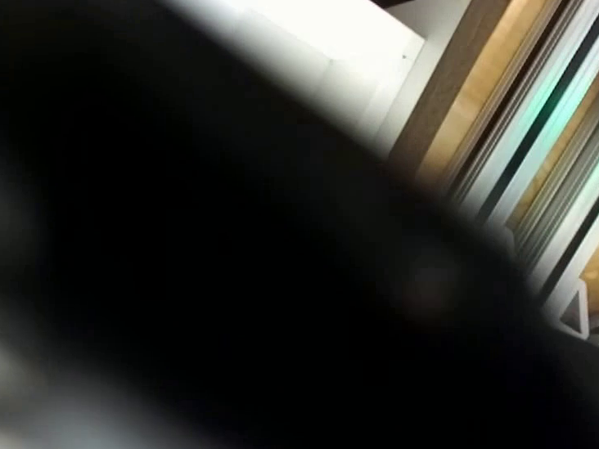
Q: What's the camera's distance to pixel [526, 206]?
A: 43.2 centimeters.
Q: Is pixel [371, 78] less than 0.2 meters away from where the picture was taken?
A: no
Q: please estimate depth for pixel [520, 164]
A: 41.2 centimeters from the camera.
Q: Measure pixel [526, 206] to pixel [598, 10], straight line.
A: Somewhere around 13.4 centimeters.
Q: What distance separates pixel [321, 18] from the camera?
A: Roughly 32.1 centimeters.
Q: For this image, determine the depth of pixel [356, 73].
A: 33.5 centimeters.
